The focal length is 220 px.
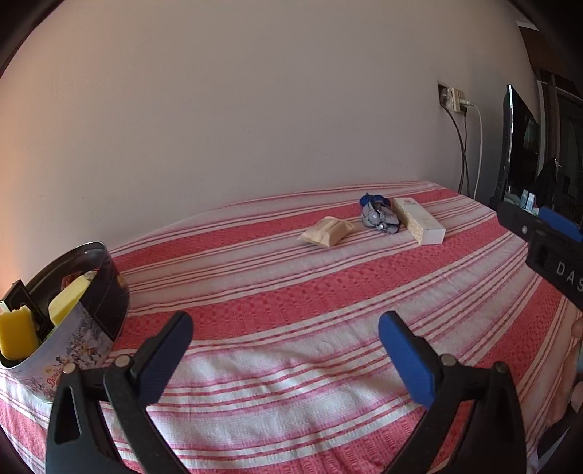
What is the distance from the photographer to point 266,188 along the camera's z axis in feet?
1.335

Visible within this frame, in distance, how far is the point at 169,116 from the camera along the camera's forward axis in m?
0.283

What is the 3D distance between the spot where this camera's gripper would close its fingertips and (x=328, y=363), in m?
0.069

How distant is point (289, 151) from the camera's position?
0.386 m

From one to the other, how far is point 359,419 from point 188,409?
0.125 meters

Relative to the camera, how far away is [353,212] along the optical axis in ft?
1.241

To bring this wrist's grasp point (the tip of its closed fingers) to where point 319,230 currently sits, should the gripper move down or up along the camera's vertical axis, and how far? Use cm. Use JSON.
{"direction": "up", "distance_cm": 6.0}

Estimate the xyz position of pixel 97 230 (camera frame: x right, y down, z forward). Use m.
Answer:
(-0.363, -0.036, 0.316)

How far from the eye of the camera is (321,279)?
24.1 cm

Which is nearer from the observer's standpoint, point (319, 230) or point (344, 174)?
point (319, 230)

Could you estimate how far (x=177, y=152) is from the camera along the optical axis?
1.049ft

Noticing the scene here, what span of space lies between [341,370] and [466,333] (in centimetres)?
12.5

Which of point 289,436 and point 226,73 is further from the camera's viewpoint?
point 226,73

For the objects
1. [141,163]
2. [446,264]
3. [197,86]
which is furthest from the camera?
[141,163]

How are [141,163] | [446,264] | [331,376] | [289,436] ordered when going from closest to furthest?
[289,436] < [331,376] < [446,264] < [141,163]

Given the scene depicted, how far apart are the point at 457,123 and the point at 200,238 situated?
2.673 feet

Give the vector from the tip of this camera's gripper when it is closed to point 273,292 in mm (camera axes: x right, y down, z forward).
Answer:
(-12, 11, 103)

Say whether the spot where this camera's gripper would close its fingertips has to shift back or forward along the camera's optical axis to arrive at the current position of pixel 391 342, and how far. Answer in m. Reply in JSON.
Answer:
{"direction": "back", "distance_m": 0.043}

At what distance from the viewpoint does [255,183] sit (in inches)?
15.58

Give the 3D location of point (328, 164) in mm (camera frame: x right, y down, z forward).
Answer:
(89, -172, 425)

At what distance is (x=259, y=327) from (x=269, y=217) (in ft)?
0.760

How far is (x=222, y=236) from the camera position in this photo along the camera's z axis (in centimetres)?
35.2

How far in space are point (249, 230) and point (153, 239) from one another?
18.1 centimetres

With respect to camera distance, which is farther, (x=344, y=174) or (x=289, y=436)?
(x=344, y=174)

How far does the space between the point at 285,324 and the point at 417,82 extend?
63.5 cm

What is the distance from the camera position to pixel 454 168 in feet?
1.826

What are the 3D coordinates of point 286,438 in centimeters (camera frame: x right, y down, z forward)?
(0.1, 12.4, 10.7)
